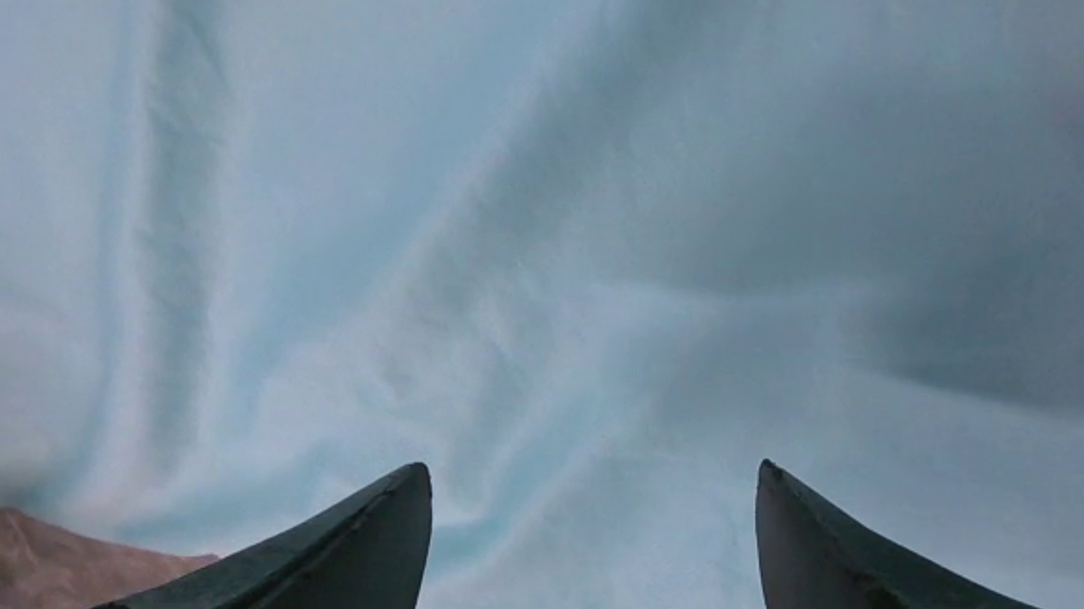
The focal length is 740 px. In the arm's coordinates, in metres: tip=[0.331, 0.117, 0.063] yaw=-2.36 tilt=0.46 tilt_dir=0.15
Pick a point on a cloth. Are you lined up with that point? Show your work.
Cloth: pixel (587, 230)
Going straight down, the gripper lands at: (670, 360)
Offset right in the image ≈ -0.021 m
Offset up in the image ≈ 0.032 m
Image right, in the arm's axes = (cos(yaw), sin(yaw)) = (cos(-2.36), sin(-2.36)) = (-0.710, -0.704)
Image up, in the arm's axes = (-sin(yaw), cos(yaw)) = (0.704, -0.710)
Move = offset right * image right + offset up * image up = -0.021 * (-0.710, -0.704) + 0.032 * (0.704, -0.710) = (0.037, -0.008) m
New position = tip + move = (0.331, 0.117) + (0.037, -0.008) = (0.368, 0.109) m
Length of the move = sqrt(0.037^2 + (-0.008)^2) = 0.038 m
Lined up (within 0.02 m)? 0.038 >= 0.02, so no
